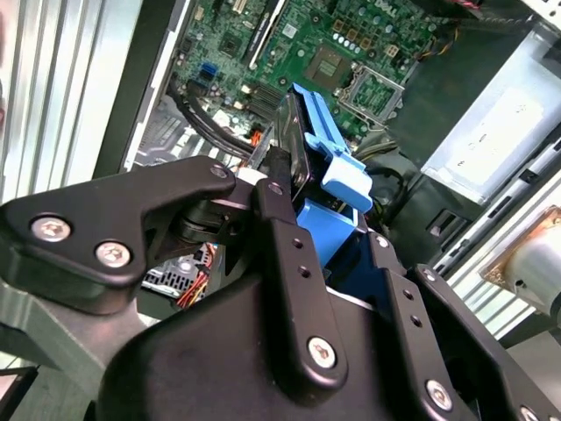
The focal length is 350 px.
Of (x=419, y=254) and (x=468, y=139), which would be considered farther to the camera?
(x=419, y=254)

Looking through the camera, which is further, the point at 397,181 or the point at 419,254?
the point at 397,181

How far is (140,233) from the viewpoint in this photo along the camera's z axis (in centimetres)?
7.3

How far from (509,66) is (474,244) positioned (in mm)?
166

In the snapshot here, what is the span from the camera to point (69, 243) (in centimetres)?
6.3

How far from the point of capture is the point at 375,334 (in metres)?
0.08

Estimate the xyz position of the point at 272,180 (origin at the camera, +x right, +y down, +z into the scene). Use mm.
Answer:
(-2, -10, 118)

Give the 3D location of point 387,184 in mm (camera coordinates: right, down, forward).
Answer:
(152, -34, 491)

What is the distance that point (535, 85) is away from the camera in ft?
0.91

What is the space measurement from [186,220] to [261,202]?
23 mm

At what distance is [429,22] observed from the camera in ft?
1.24

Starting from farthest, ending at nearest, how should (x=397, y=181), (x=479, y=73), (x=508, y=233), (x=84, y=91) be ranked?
(x=508, y=233)
(x=397, y=181)
(x=84, y=91)
(x=479, y=73)

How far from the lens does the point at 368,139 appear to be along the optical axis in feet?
1.49

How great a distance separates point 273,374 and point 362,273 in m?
0.06

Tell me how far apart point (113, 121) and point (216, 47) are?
0.17 metres

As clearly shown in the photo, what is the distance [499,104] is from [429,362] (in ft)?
0.94

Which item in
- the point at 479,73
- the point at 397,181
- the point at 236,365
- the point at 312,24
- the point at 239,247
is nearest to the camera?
the point at 236,365

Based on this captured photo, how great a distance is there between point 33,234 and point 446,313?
0.11m

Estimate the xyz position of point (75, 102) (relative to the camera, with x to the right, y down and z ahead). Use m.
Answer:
(-0.259, -0.135, 0.438)

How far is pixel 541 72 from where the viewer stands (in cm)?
27.3

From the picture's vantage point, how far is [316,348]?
64mm

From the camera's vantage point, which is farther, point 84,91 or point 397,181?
point 397,181

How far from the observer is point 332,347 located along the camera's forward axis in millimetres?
66
